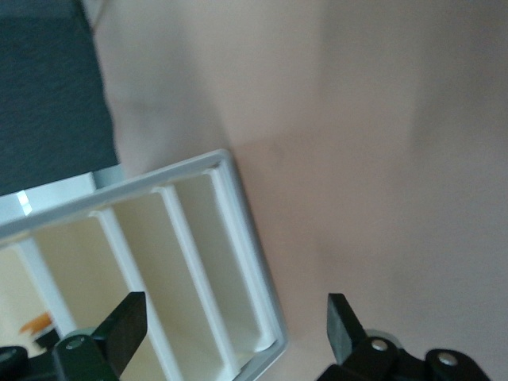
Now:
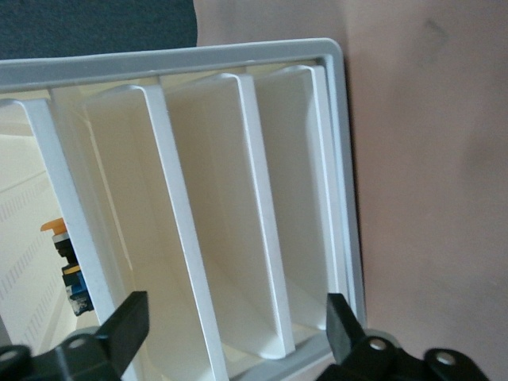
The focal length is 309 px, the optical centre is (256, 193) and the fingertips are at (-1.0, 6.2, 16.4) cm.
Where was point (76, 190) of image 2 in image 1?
[58, 289]
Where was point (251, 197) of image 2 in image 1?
[186, 267]
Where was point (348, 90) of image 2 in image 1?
[239, 178]
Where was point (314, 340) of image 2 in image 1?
[252, 362]
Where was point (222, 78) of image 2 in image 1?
[153, 193]
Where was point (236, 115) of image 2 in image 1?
[166, 215]
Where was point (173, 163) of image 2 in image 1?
[127, 258]
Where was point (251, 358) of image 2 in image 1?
out of view
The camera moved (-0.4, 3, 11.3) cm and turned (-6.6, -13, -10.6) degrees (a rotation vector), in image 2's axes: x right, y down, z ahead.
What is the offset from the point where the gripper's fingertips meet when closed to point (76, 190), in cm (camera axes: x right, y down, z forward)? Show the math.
Match in image 1: (58, 289)
Lens distortion: small
Without the rotation = (58, 289) rotated by (6.6, 13, 10.6) degrees = (139, 216)
Shift in x = 139 - 76 = 63 px
Pixels from centre = 139 - 256 = -117 px
Depth = (focal length · move right - pixels from centre · move ahead) / shift = (309 · (-0.4) - (-117) · 11.3) / 63 = (-123.6 - (-1322.1)) / 63 = 1198.5 / 63 = 19.0 cm
Right of the camera = (x - centre x) · depth / focal length = (76 - 256) · 19.0 / 309 = -11.1 cm
Down from the camera = (y - centre y) · depth / focal length = (190 - 193) · 19.0 / 309 = -0.2 cm
Offset = (right, down, depth) - fingertips = (-11.1, -0.2, 19.0) - (-1.0, 6.2, 16.4) = (-10.1, -6.4, 2.6) cm
Would the fingertips close on that exact spot? no
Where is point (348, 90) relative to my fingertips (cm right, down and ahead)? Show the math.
Match in image 1: (239, 178)
Lens distortion: small
Without the rotation = (239, 178) rotated by (6.6, 13, 10.6) degrees = (316, 145)
Shift in y = 145 - 90 = 55 px
Pixels from centre = 145 - 193 = -48 px
Depth = (focal length · move down - pixels from centre · move ahead) / shift = (309 · 3 - (-48) · 11.3) / 55 = (927 - (-542.4)) / 55 = 1469.4 / 55 = 26.7 cm
Right of the camera = (x - centre x) · depth / focal length = (348 - 256) · 26.7 / 309 = 7.9 cm
Down from the camera = (y - centre y) · depth / focal length = (90 - 193) · 26.7 / 309 = -8.9 cm
Offset = (right, down, depth) - fingertips = (7.9, -8.9, 26.7) - (-1.0, 6.2, 16.4) = (8.9, -15.1, 10.3) cm
Would the fingertips close on that exact spot? no
